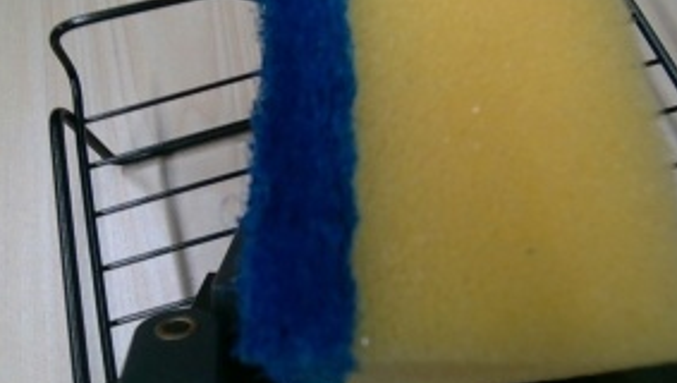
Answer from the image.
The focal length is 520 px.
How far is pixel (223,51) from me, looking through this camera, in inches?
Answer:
8.9
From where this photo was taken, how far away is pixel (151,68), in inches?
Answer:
8.9
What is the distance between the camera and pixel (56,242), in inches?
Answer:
7.7
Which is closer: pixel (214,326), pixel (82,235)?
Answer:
pixel (214,326)
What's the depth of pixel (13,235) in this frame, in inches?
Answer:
7.8
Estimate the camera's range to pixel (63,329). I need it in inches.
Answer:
7.3
